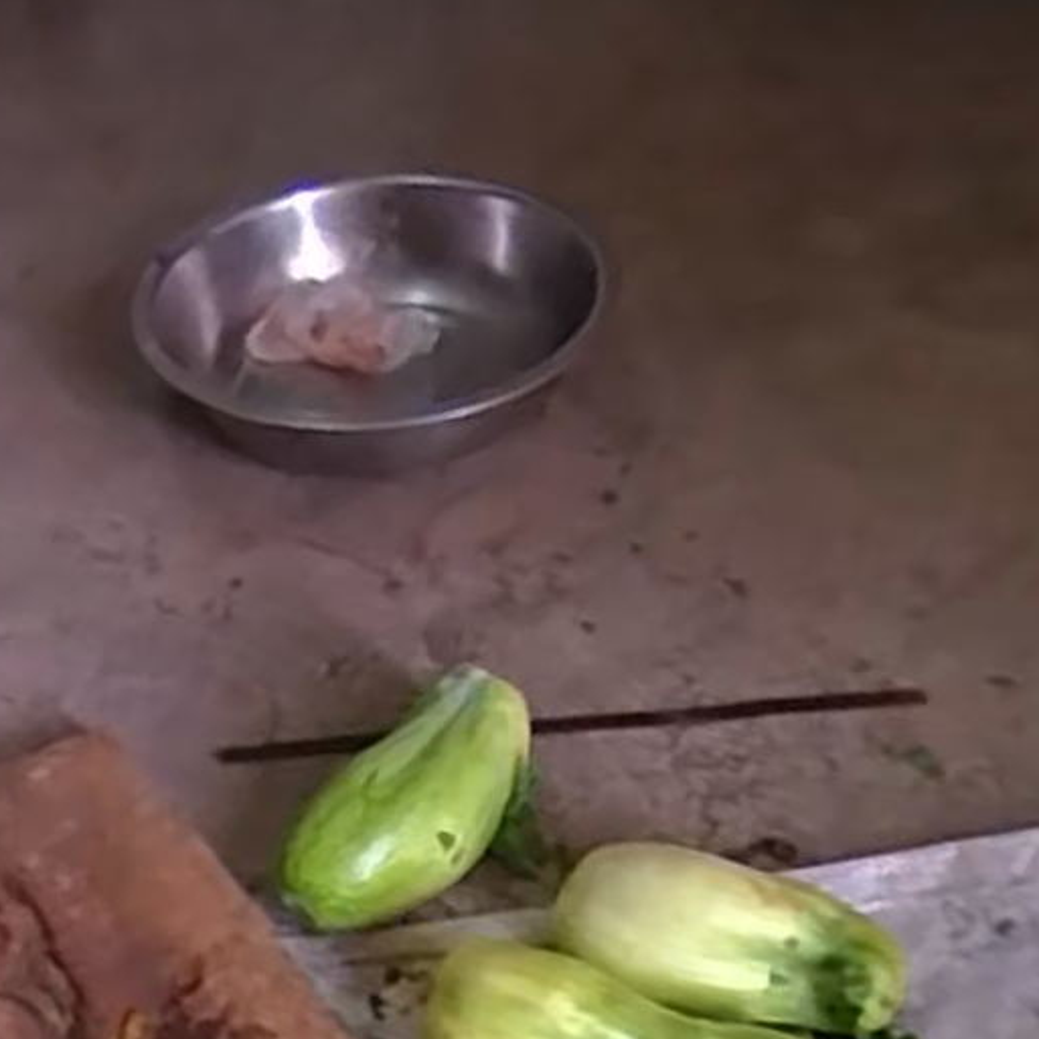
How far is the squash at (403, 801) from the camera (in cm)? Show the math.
Edge pixels: (291, 911), (526, 702)
Physical span ≈ 12.2 cm
Span in pixels = √((526 − 291)² + (911 − 702)²) = 314 px
Focal length ≈ 1570 px
Depth = focal length × physical span ÷ span in pixels = 1570 × 12.2 ÷ 314 = 61.0 cm
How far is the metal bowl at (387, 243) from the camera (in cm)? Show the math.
Edge pixels: (130, 306), (601, 306)
Physical span ≈ 26.1 cm
Span in pixels = 601 − 130 = 471 px
Depth = focal length × physical span ÷ span in pixels = 1570 × 26.1 ÷ 471 = 87.0 cm
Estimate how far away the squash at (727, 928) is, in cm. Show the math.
Edge pixels: (558, 892), (905, 993)
Physical span ≈ 12.7 cm
Span in pixels = √((905 − 558)² + (993 − 892)²) = 361 px
Depth = focal length × physical span ÷ span in pixels = 1570 × 12.7 ÷ 361 = 55.2 cm
